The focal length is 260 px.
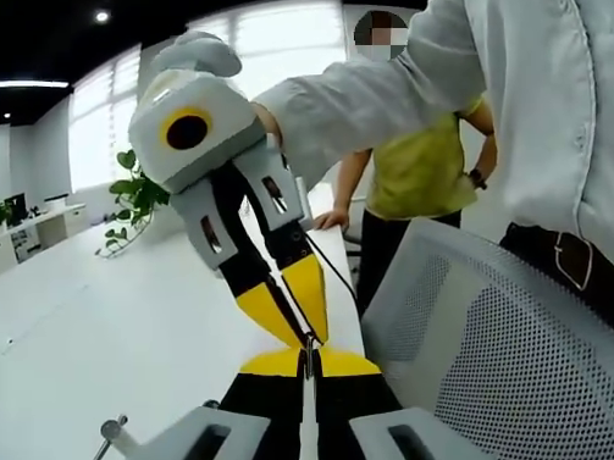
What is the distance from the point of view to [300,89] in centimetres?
21.5

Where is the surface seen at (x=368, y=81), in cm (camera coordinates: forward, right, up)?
(23.1, 6.4, 15.5)

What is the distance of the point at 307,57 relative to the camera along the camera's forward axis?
6.795ft

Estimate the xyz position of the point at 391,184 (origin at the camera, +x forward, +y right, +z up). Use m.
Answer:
(0.799, 0.274, 0.148)

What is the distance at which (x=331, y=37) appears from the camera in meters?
1.990

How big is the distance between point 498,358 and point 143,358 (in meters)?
0.373

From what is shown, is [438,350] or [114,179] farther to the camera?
[114,179]

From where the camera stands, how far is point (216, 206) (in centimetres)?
15.2

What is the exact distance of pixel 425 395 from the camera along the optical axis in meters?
0.184

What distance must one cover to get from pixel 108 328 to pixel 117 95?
347.0 cm

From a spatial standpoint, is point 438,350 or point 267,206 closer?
point 267,206

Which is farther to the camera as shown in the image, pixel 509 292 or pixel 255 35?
pixel 255 35

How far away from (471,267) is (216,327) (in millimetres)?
318

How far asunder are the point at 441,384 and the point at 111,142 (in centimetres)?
370.0

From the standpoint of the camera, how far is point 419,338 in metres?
0.233

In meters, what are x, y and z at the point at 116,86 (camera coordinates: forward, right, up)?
(2.261, -2.467, 1.890)

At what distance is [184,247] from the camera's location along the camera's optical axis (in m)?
0.646

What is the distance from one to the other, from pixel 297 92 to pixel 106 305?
46.4cm

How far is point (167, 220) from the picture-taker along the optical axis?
0.745 metres

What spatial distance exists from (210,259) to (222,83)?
0.099m

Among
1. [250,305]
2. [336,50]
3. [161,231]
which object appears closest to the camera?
[250,305]

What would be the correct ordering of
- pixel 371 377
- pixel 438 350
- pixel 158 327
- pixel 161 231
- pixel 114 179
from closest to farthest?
1. pixel 371 377
2. pixel 438 350
3. pixel 158 327
4. pixel 161 231
5. pixel 114 179

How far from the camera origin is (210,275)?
1.579 ft
